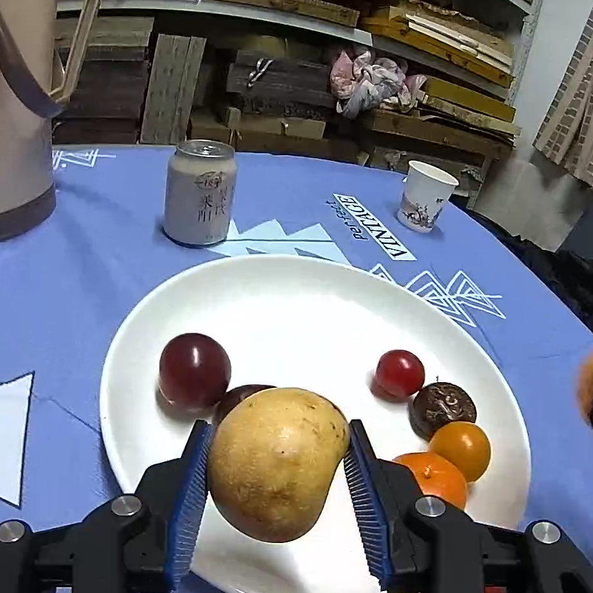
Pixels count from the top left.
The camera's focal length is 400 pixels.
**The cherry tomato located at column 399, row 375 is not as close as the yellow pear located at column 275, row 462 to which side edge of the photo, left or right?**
left

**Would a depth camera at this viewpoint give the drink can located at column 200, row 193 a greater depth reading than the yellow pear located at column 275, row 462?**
yes

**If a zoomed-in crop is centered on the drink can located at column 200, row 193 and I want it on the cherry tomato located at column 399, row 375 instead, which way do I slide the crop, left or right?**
right

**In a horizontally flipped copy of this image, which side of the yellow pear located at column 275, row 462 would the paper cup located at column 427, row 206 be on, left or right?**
left

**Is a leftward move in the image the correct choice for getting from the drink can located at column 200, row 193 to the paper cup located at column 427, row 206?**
no

